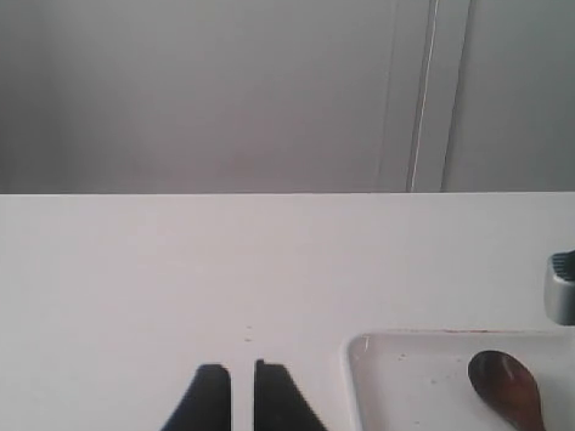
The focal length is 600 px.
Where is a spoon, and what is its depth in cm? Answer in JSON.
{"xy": [500, 378], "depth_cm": 38.1}
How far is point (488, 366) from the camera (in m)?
0.389
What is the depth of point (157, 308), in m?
0.470
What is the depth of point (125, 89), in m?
0.926
